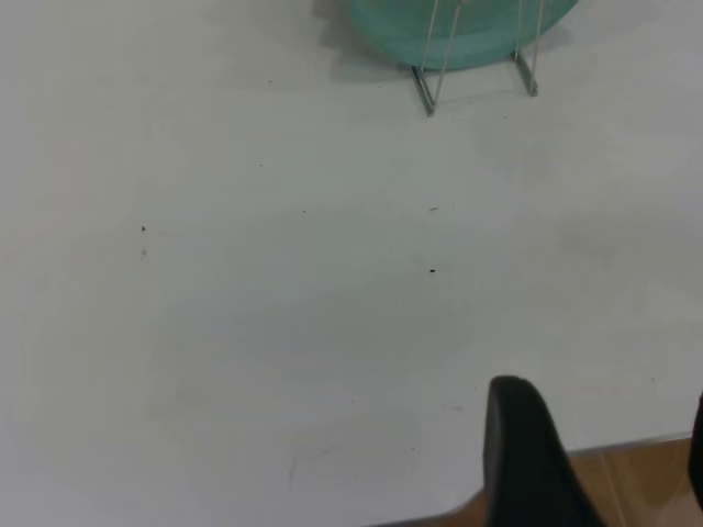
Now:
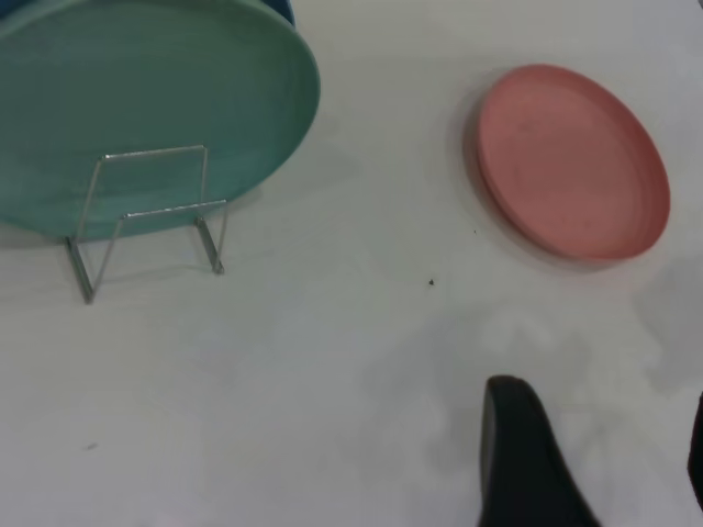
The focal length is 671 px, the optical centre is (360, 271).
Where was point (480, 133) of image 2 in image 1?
out of view
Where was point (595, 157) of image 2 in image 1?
out of view
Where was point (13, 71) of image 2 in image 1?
out of view
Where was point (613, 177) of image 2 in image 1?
out of view
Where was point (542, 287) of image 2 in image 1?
out of view
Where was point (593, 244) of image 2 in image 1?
out of view
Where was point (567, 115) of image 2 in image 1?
out of view
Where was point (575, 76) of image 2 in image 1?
out of view
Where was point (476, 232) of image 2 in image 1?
out of view
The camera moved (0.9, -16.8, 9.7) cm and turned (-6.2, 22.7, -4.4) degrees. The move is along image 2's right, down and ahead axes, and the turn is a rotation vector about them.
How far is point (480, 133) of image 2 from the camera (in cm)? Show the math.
Match in image 1: out of view, so can't triangulate
Depth ≈ 45.3 cm
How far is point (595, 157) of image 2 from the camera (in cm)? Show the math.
Match in image 1: out of view, so can't triangulate
Depth ≈ 49.6 cm
